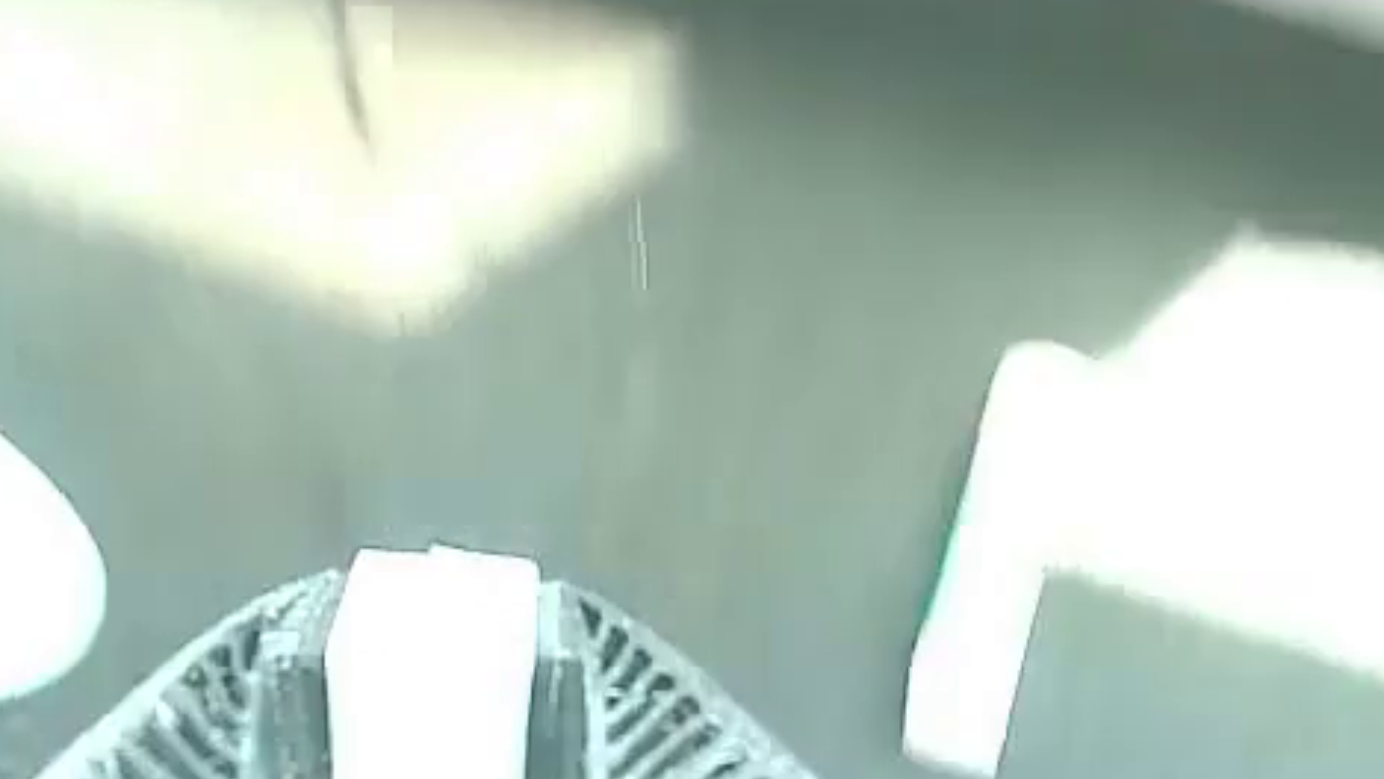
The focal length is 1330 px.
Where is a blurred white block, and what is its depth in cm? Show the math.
Position in the image: (1034, 568)
Edge pixels: (940, 765), (1061, 348)
Size in pixels = √((1061 - 940)² + (765 - 348)²) = 434 px
Physical size ≈ 10.4 cm
Depth = focal length × physical size / size in pixels = 1330 × 10.4 / 434 = 31.9 cm
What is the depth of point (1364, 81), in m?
0.34
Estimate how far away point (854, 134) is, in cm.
33.2
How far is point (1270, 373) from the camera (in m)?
0.32
